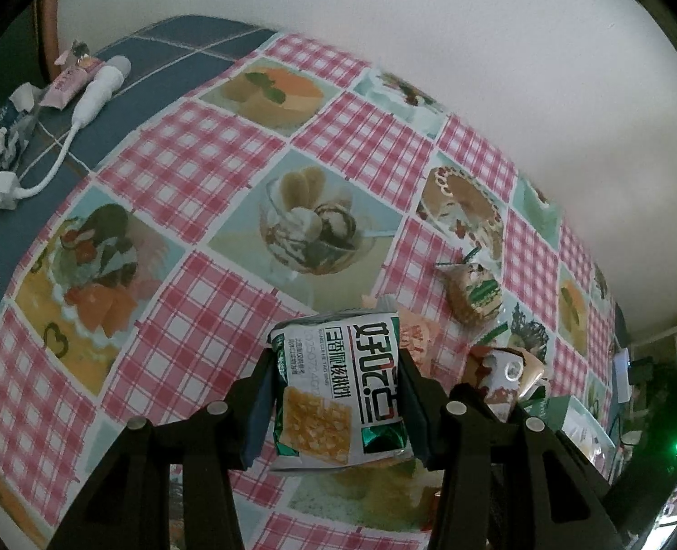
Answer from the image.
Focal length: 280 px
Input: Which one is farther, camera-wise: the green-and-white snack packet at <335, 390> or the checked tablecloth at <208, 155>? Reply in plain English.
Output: I think the checked tablecloth.
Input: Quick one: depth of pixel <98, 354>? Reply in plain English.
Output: Roughly 11.8 cm.
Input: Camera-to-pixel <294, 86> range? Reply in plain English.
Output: I'd estimate 25.6 cm.
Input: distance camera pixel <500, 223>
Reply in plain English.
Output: Depth: 28.8 cm.
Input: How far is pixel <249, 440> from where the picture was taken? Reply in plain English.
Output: Close to 6.9 cm.
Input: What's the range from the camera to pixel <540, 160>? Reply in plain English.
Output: It's roughly 32.6 cm from the lens.
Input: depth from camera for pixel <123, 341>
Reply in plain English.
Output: Pixel <123, 341> sits about 12.8 cm away.
